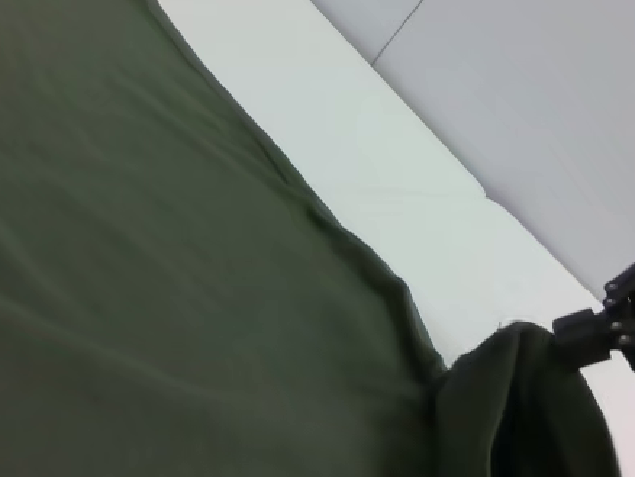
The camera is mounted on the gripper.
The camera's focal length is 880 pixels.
<question>Compare the pale grey floor @ column 611, row 45 with the spot at column 247, row 399: which one is closer to the camera?</question>
<answer>Closer: the spot at column 247, row 399</answer>
<question>Compare the spot at column 123, row 467 with the spot at column 374, row 358: which one is closer to the camera?</question>
<answer>Closer: the spot at column 123, row 467</answer>
<question>Compare the spot at column 368, row 403 with the spot at column 141, row 399: which one is closer to the camera?</question>
<answer>Closer: the spot at column 141, row 399</answer>
<question>Compare the spot at column 138, row 289 with the spot at column 84, row 112: which one is closer to the camera?</question>
<answer>Closer: the spot at column 138, row 289</answer>
<question>need distance the spot at column 141, row 399 to the pale grey floor @ column 611, row 45</question>
<answer>I'd say 61.1 centimetres.</answer>
<question>I'd like to know the distance between the spot at column 368, row 403 and the spot at column 247, row 399.</question>
<answer>7.8 centimetres or so.</answer>
